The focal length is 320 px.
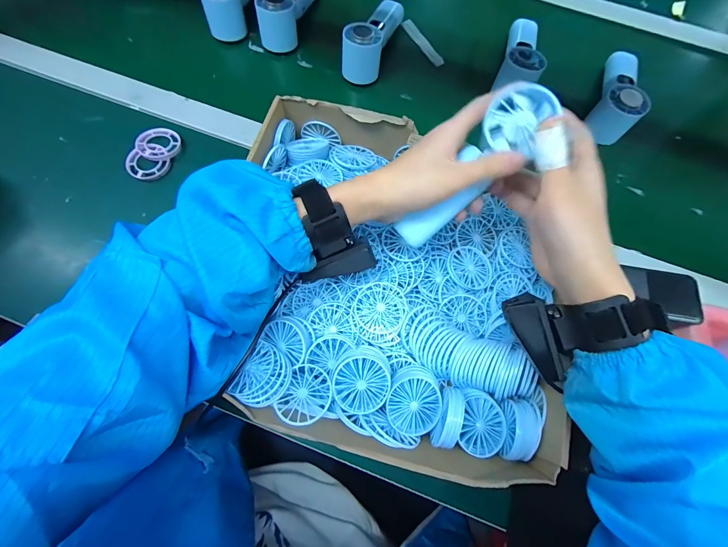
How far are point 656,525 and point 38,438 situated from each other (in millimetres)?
363

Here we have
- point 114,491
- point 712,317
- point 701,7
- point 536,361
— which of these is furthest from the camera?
point 701,7

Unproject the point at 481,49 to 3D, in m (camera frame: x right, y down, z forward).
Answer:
(0.245, -0.468, 0.672)

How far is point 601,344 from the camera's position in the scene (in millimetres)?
228

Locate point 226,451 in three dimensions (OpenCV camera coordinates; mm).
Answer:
(-136, 176, 319)

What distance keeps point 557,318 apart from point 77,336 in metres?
0.333

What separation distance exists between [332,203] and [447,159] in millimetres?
99

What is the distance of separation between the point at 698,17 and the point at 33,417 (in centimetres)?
97.0

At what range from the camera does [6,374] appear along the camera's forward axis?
7.50 inches

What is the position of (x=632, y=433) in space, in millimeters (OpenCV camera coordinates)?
(181, 108, 217)

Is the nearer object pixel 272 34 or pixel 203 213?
pixel 203 213

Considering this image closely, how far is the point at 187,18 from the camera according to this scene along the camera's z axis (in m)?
0.615

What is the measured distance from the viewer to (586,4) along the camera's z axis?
0.564 m

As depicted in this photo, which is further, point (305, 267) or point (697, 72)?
point (697, 72)

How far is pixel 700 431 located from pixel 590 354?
0.068 metres

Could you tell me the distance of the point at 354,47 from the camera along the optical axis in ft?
1.424

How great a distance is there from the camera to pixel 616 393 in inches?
8.37

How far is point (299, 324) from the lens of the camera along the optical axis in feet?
1.026

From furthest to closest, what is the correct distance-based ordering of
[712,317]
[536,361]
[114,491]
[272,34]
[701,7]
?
[701,7] > [272,34] > [712,317] > [536,361] > [114,491]

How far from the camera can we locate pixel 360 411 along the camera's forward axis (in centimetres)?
28.4

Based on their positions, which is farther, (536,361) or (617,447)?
(536,361)

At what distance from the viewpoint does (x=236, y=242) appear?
24.0 centimetres
